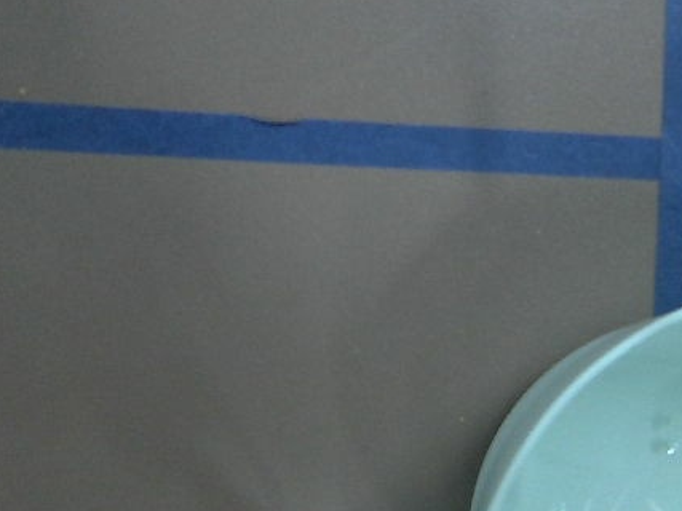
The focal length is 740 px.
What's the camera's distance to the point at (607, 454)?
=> 0.168 meters
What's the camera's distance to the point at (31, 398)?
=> 0.168 meters
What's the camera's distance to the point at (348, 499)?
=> 0.171 meters
